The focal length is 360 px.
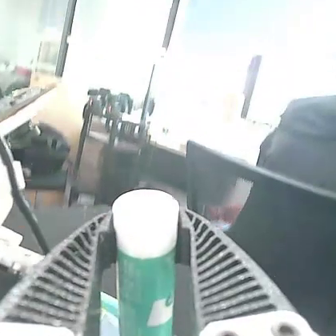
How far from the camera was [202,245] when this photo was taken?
4.40 inches

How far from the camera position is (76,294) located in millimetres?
91

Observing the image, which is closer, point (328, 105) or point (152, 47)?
point (328, 105)

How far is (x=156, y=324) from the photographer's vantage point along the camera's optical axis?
0.14m

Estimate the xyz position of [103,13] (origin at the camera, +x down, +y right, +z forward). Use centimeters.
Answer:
(-124.2, -51.6, 287.8)

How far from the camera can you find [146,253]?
0.392 feet

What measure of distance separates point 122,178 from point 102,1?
164.3 cm

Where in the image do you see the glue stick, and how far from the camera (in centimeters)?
(146, 274), 12.3 centimeters

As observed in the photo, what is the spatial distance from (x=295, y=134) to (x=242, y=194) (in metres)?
0.20

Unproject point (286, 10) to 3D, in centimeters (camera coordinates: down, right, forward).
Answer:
(-100.6, 75.5, 230.2)

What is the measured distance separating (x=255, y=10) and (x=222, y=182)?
2030 mm

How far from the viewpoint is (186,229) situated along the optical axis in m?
0.12

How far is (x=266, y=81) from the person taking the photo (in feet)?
7.71

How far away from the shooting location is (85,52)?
2856 millimetres

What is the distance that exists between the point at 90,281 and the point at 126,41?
308.6cm

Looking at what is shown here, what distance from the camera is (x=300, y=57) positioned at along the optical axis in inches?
87.46

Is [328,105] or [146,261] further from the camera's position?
[328,105]

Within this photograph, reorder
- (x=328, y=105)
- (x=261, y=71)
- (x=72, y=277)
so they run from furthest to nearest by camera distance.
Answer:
(x=261, y=71), (x=328, y=105), (x=72, y=277)
